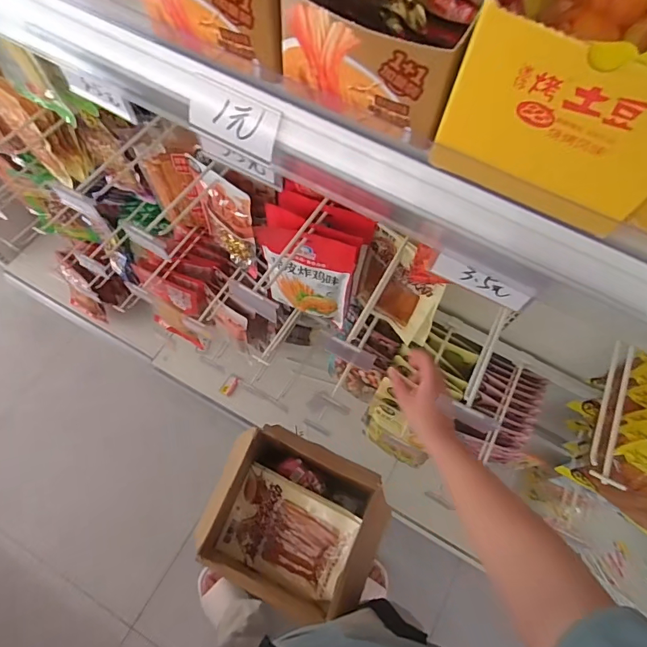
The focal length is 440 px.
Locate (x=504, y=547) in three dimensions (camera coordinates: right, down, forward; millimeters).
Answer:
(217, 268, 525)

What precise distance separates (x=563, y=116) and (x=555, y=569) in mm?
488

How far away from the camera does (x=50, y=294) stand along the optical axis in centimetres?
176.7

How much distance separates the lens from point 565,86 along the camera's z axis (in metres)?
0.188

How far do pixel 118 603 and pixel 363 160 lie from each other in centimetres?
178.6

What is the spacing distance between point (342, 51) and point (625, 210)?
17.0cm

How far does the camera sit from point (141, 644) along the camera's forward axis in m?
1.456

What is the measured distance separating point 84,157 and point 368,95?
0.976 m

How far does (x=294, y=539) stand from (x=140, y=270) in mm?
721

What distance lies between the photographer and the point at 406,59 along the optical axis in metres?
0.222

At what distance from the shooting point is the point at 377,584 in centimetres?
138.7

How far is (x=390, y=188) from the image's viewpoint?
28.4cm

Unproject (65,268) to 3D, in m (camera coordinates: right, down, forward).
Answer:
(-0.854, -0.181, 1.445)

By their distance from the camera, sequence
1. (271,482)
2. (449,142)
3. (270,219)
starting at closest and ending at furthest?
(449,142) → (270,219) → (271,482)

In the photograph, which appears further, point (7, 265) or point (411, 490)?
point (7, 265)

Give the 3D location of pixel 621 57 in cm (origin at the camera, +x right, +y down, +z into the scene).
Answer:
(11.5, -10.3, 16.9)

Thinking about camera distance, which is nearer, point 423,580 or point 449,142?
point 449,142

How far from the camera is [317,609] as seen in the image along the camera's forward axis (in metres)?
0.791

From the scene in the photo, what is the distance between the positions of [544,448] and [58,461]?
1917 millimetres

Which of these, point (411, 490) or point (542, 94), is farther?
point (411, 490)

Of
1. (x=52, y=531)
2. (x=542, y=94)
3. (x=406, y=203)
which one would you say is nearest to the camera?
(x=542, y=94)

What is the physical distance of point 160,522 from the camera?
1.676m

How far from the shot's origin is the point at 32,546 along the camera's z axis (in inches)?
65.60
